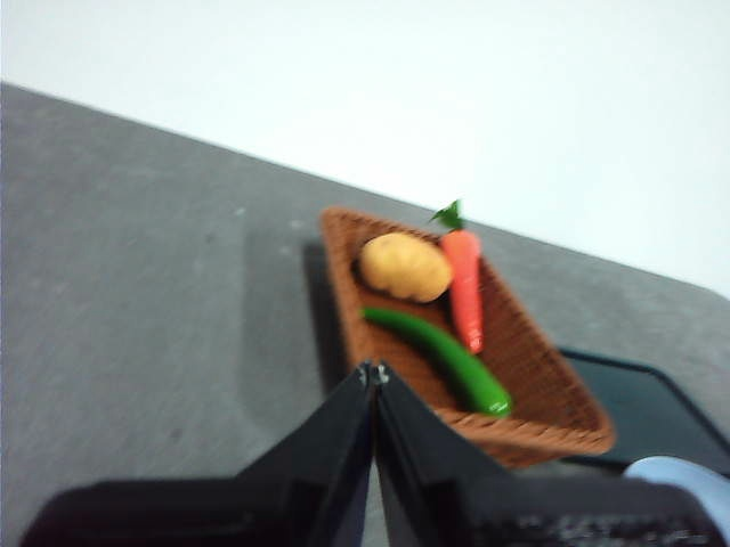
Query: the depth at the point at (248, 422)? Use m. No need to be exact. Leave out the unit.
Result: 0.33
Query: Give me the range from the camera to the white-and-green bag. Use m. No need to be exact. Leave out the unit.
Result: not found
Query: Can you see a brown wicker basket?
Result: yes
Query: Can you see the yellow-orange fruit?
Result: yes
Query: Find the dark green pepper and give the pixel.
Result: (439, 354)
